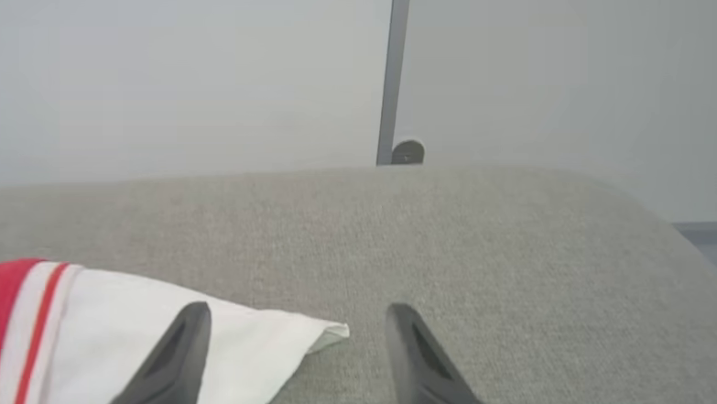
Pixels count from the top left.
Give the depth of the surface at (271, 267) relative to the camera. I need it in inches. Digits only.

9.7

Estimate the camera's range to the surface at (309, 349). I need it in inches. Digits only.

7.1

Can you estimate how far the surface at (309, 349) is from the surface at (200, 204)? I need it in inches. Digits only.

6.2

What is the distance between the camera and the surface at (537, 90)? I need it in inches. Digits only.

24.3

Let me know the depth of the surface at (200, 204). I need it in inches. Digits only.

11.7

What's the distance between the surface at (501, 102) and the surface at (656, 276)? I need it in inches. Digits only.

14.9

